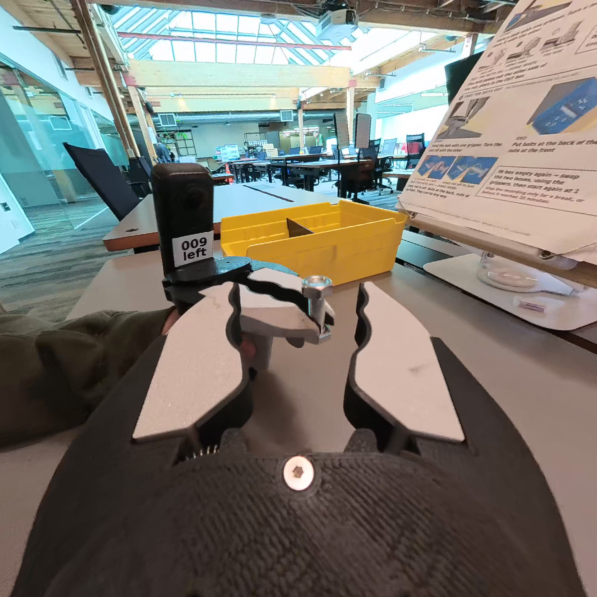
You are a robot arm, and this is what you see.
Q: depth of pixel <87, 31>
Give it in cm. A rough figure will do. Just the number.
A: 341
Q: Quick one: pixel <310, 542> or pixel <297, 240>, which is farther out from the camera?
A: pixel <297, 240>
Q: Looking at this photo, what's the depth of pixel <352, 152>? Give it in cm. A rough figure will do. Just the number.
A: 421
